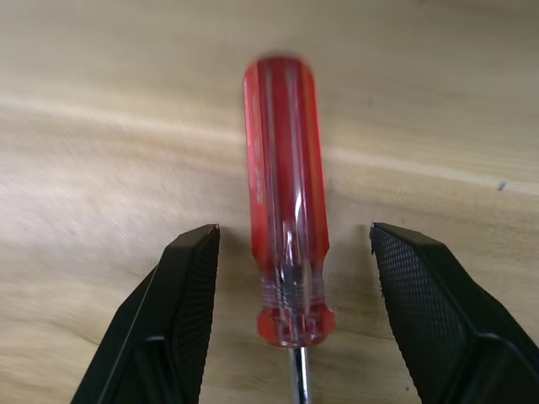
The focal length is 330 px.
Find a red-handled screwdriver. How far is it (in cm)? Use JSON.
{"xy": [285, 193], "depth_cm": 9.6}
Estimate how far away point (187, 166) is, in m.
0.113
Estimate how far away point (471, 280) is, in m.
0.067
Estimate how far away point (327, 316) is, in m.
0.094
